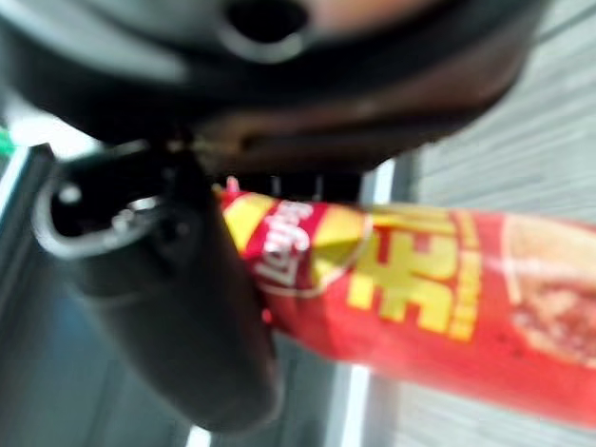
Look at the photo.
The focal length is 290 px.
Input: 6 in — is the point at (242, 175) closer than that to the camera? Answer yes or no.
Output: Yes
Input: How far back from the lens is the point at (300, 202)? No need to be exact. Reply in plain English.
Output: Somewhere near 4 in.
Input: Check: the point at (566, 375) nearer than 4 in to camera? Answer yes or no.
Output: Yes
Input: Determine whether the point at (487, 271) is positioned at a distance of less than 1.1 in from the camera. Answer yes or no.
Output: No
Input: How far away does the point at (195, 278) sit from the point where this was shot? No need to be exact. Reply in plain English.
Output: Roughly 2 in.
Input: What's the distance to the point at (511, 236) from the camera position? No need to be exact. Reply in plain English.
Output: Approximately 3 in.
